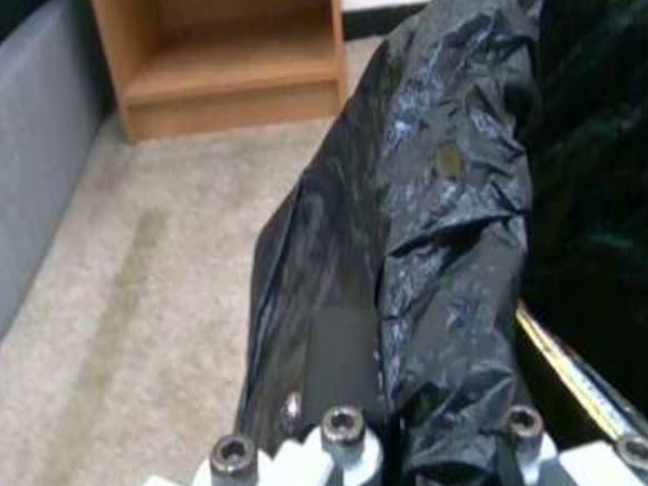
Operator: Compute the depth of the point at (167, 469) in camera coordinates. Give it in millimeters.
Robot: 518
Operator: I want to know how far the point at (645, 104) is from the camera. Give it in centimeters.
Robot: 17.2
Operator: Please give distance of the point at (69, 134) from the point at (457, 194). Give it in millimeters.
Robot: 929
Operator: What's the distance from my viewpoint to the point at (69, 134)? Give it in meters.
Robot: 0.921
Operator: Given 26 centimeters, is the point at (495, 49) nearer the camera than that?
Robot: Yes.
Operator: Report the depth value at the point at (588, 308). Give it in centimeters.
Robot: 22.1
